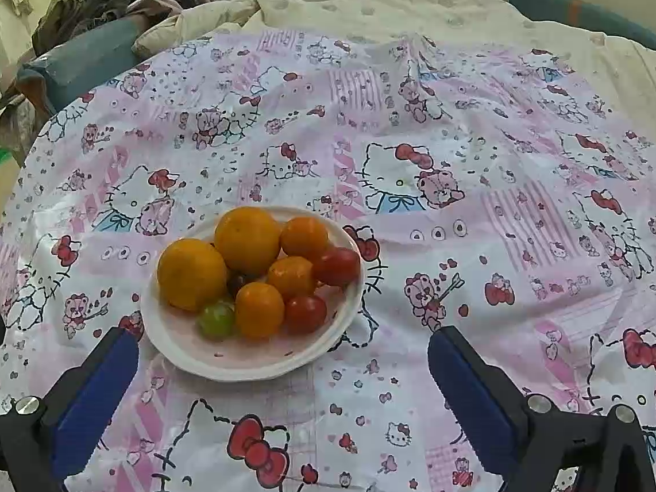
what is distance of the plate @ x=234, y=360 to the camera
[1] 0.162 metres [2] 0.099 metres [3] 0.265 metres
3
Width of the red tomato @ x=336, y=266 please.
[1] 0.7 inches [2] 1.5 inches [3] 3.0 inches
2
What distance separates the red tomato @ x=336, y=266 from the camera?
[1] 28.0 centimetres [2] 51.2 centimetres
1
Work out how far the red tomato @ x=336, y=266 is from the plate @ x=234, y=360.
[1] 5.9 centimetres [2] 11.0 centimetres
2
